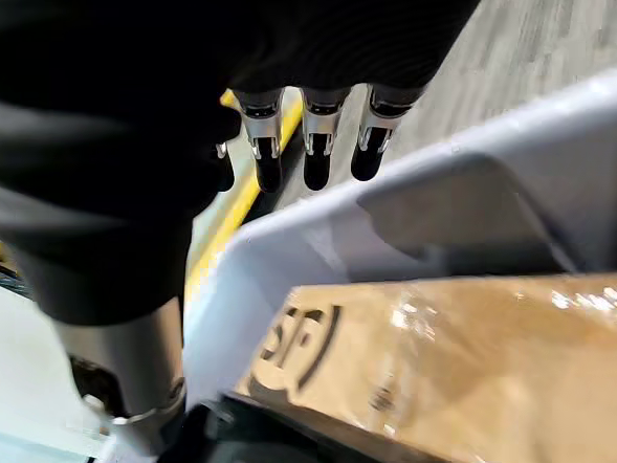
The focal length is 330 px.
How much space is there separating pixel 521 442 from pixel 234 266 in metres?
0.237

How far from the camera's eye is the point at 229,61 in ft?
0.178

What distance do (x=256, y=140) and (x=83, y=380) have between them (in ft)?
0.353

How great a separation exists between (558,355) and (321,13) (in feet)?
0.528

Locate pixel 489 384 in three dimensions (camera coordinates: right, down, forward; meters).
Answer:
(0.081, 0.069, 0.149)

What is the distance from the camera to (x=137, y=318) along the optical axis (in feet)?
0.219

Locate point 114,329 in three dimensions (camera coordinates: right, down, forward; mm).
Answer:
(-39, 20, 65)

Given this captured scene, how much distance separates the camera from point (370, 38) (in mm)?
68

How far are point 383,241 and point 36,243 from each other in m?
0.226

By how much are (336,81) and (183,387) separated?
8.9 cm

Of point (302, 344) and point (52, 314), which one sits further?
point (302, 344)

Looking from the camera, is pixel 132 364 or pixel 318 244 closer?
pixel 132 364

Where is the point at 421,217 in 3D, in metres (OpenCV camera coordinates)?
(0.077, -0.010, 0.228)

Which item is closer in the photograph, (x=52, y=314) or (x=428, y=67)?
(x=52, y=314)

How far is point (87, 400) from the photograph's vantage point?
0.075 m

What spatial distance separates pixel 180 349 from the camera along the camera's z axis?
3.20 inches

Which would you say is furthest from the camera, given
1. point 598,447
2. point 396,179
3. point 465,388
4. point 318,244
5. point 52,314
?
point 318,244

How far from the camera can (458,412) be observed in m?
0.148

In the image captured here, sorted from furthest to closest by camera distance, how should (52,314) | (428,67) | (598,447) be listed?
(598,447), (428,67), (52,314)

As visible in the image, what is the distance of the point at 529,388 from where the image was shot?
140 mm

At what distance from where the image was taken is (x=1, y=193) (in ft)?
0.158

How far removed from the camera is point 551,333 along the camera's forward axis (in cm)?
14.8
